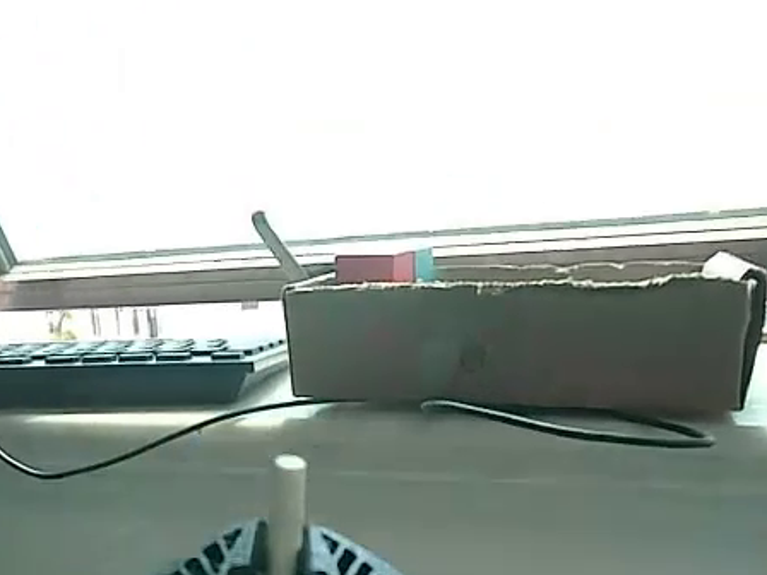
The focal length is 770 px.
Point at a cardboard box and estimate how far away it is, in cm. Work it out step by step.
Location: (523, 341)
Endpoints: (286, 335), (761, 335)
Apparent size = 761 - 286 = 475 px
True size ~ 17.6 cm
Depth = focal length * true size / apparent size = 770 * 17.6 / 475 = 28.5 cm
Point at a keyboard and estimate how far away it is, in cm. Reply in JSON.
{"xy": [19, 368], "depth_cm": 37.5}
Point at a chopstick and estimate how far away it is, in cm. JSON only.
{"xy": [286, 497], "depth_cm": 12.5}
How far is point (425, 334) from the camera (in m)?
0.304
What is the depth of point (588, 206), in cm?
65.8
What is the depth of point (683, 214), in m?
0.639
